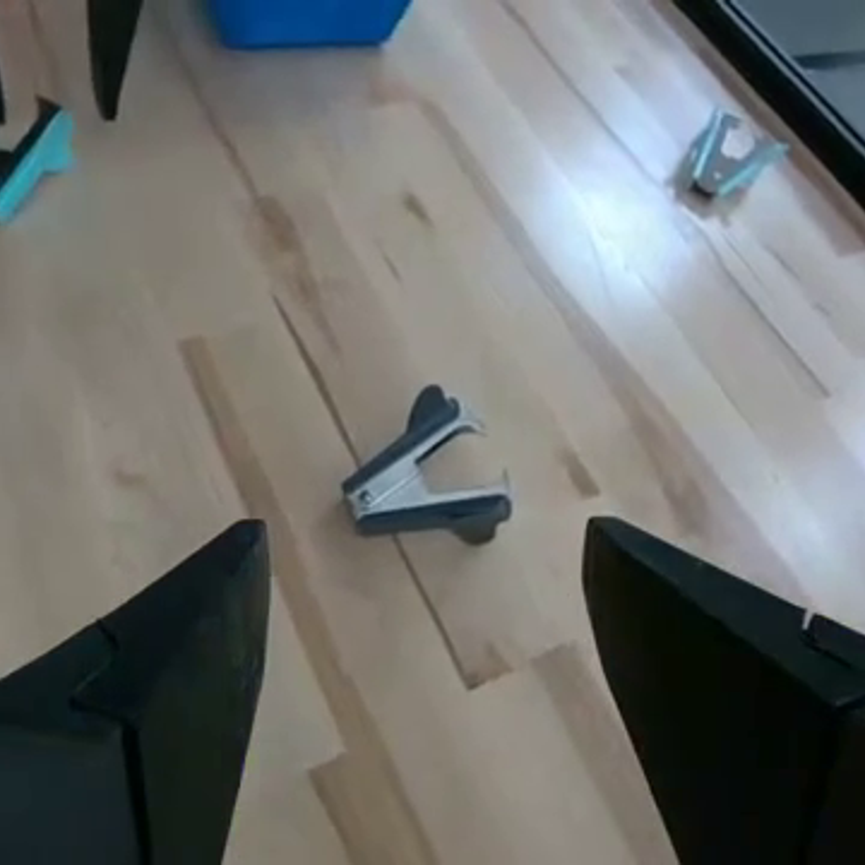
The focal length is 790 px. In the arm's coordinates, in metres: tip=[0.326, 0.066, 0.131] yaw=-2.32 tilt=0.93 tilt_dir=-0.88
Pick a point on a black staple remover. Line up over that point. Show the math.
Black staple remover: at (395, 488)
Spot straight below the gripper: (318, 750)
Offset right in the picture ≈ 0.021 m
Offset up in the picture ≈ 0.083 m
Picture right, in the arm's axes = (cos(yaw), sin(yaw)) = (cos(-2.32), sin(-2.32)) = (-0.681, -0.732)
Picture up, in the arm's axes = (-sin(yaw), cos(yaw)) = (0.732, -0.681)
Move = offset right × picture right + offset up × picture up = 0.021 × (-0.681, -0.732) + 0.083 × (0.732, -0.681) = (0.046, -0.072) m
Target = tip + move = (0.326, 0.066) + (0.046, -0.072) = (0.372, -0.006) m
Distance to move = √(0.046² + (-0.072)²) = 0.085 m
Lined up already (within 0.02 m)? 0.085 ≥ 0.02, so no
